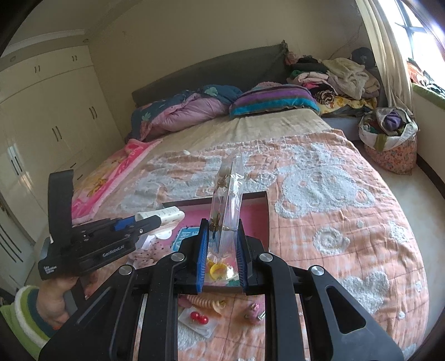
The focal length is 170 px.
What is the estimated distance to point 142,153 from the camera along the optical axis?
110.9cm

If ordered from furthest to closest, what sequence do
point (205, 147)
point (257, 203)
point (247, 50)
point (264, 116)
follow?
point (247, 50)
point (264, 116)
point (205, 147)
point (257, 203)

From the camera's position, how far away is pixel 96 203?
688 mm

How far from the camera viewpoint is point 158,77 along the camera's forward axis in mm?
1990

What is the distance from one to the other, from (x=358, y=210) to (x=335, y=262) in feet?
0.46

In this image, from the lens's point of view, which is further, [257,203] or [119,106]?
[119,106]

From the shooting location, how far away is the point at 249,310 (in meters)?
0.20

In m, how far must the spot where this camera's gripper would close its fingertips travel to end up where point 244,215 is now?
0.27

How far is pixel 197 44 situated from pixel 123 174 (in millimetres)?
1934

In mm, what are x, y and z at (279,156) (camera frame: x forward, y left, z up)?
(576, -207, 91)

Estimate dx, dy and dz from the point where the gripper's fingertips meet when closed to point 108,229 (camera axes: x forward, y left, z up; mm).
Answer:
(70, 162, -32)

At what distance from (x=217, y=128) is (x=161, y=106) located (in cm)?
59.6

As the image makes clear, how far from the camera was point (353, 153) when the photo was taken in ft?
1.52

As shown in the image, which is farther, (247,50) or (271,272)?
(247,50)

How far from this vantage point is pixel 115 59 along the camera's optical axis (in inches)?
71.57

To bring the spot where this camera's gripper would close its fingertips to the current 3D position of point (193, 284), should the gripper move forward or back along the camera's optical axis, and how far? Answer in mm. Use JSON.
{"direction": "back", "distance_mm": 65}

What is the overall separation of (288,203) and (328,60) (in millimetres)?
1844

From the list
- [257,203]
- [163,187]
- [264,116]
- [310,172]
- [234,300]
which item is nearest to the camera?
[234,300]

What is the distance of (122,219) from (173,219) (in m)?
0.08

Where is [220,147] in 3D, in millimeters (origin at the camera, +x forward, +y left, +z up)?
(758, 3, 155)

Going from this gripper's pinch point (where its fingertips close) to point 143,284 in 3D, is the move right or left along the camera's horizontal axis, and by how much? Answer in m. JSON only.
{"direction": "left", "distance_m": 0.035}

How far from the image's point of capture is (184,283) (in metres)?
0.07

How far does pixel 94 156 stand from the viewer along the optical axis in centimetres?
212.4

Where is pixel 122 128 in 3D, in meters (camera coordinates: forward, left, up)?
(2.557, 1.731, 0.944)

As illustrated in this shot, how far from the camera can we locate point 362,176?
35.4 cm

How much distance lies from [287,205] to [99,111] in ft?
10.19
